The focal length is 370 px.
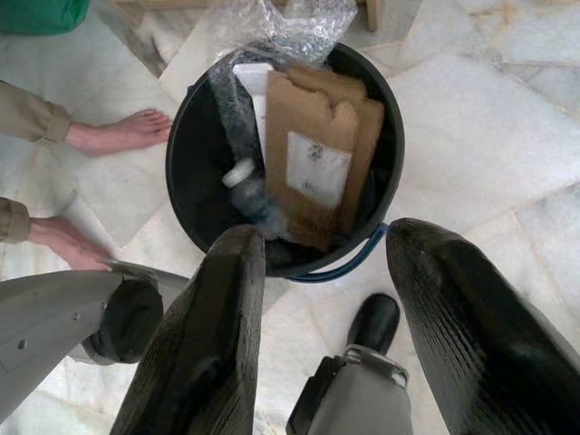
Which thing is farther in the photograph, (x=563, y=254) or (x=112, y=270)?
(x=563, y=254)

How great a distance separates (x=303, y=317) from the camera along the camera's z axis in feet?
2.27

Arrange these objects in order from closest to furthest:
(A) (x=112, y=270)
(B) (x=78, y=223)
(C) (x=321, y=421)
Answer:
1. (C) (x=321, y=421)
2. (A) (x=112, y=270)
3. (B) (x=78, y=223)

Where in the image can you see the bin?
[192,172]

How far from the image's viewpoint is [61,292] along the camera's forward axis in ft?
0.94

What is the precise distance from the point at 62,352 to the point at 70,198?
708mm

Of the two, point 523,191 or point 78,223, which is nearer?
point 523,191

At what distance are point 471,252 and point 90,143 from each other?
0.88 m

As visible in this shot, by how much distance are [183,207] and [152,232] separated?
1.256 feet

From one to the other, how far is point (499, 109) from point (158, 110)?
0.68 m

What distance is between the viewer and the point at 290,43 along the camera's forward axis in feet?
1.41

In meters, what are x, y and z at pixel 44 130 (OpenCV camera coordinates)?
(-0.500, -0.168, 0.760)

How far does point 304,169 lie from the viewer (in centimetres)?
52.3

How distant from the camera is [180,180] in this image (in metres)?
0.49

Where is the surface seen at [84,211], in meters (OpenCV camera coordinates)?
(-0.478, -0.002, 0.868)

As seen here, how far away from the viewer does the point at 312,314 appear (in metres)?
0.69

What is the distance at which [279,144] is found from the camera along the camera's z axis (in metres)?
0.52

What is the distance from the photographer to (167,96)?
2.683 feet
